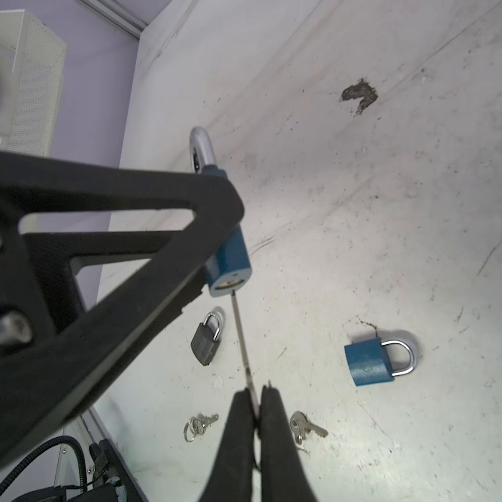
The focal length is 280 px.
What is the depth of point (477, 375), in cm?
15.1
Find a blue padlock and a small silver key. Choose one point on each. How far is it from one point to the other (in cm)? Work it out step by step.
Blue padlock: pixel (366, 354), depth ≈ 18.2 cm
Small silver key: pixel (302, 426), depth ≈ 21.7 cm
Difference in the image plane ≈ 7.4 cm
Depth difference = 21.7 − 18.2 = 3.5 cm
Straight-line distance = √(difference in the image plane² + depth difference²) = √(7.4² + 3.5²) = 8.2 cm
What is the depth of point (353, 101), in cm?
22.5
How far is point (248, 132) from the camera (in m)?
0.31
